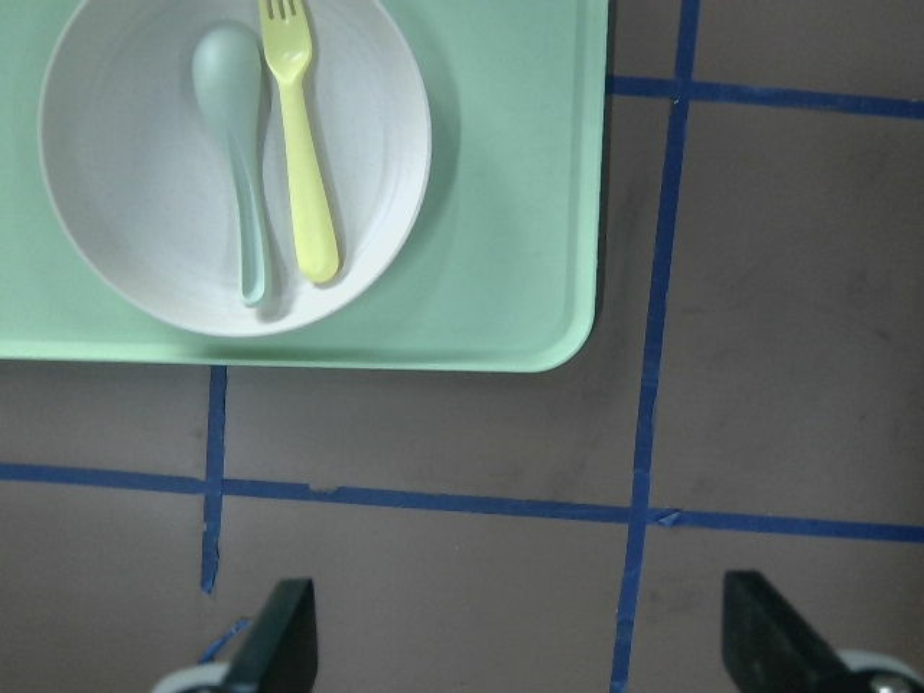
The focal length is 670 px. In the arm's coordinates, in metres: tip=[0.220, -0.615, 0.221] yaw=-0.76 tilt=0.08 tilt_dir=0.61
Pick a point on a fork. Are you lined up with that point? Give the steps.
Fork: pixel (286, 46)
Spot straight below the gripper: (484, 440)
Offset right in the image ~ -0.098 m
Offset up in the image ~ 0.212 m
Image right, in the arm's axes = (cos(yaw), sin(yaw)) = (cos(-0.76), sin(-0.76)) = (0.725, -0.689)
Image up, in the arm's axes = (-sin(yaw), cos(yaw)) = (0.689, 0.725)
Move = offset right * image right + offset up * image up = -0.098 * (0.725, -0.689) + 0.212 * (0.689, 0.725) = (0.075, 0.221) m
Goal = tip + move = (0.220, -0.615) + (0.075, 0.221) = (0.295, -0.394) m
Distance to move = sqrt(0.075**2 + 0.221**2) = 0.233 m
Lined up (within 0.02 m)? 0.233 >= 0.02, so no
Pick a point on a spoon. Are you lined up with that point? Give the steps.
Spoon: pixel (225, 58)
Spot straight below the gripper: (484, 440)
Offset right in the image ~ -0.128 m
Offset up in the image ~ 0.204 m
Image right, in the arm's axes = (cos(yaw), sin(yaw)) = (cos(-0.76), sin(-0.76)) = (0.725, -0.689)
Image up, in the arm's axes = (-sin(yaw), cos(yaw)) = (0.689, 0.725)
Move = offset right * image right + offset up * image up = -0.128 * (0.725, -0.689) + 0.204 * (0.689, 0.725) = (0.048, 0.236) m
Goal = tip + move = (0.220, -0.615) + (0.048, 0.236) = (0.268, -0.379) m
Distance to move = sqrt(0.048**2 + 0.236**2) = 0.241 m
Lined up (within 0.02 m)? 0.241 >= 0.02, so no
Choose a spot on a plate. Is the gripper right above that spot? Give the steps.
Plate: pixel (136, 173)
Spot straight below the gripper: (484, 440)
Offset right in the image ~ -0.183 m
Offset up in the image ~ 0.150 m
Image right, in the arm's axes = (cos(yaw), sin(yaw)) = (cos(-0.76), sin(-0.76)) = (0.725, -0.689)
Image up, in the arm's axes = (-sin(yaw), cos(yaw)) = (0.689, 0.725)
Move = offset right * image right + offset up * image up = -0.183 * (0.725, -0.689) + 0.150 * (0.689, 0.725) = (-0.029, 0.235) m
Goal = tip + move = (0.220, -0.615) + (-0.029, 0.235) = (0.191, -0.380) m
Distance to move = sqrt((-0.029)**2 + 0.235**2) = 0.237 m
Lined up (within 0.02 m)? 0.237 >= 0.02, so no
